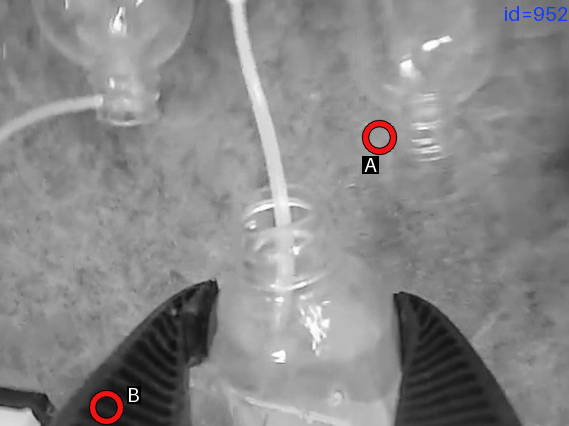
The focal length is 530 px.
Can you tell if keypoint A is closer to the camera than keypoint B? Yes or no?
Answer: no
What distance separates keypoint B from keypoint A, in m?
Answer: 0.128m
